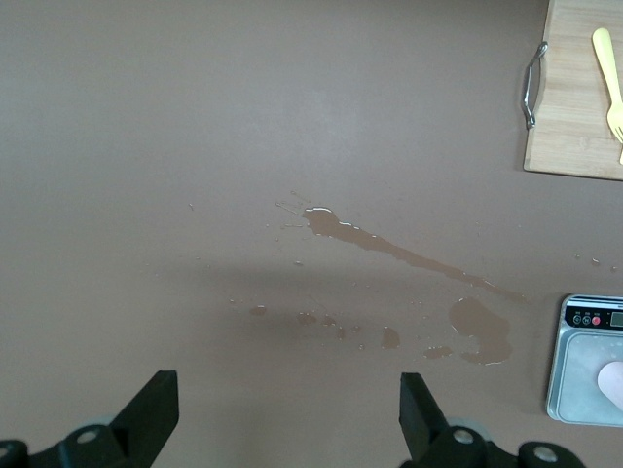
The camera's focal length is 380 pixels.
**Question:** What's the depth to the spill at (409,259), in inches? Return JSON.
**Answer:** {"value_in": 22.5}

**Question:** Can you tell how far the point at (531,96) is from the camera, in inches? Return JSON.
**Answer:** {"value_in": 21.2}

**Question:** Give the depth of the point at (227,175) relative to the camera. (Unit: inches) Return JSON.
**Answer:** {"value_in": 21.8}

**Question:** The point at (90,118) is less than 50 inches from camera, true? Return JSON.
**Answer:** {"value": true}

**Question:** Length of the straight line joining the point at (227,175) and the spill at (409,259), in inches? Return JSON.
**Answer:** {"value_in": 11.8}

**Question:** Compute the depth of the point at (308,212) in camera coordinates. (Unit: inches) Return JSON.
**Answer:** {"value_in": 22.1}

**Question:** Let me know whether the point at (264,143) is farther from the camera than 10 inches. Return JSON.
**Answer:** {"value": true}

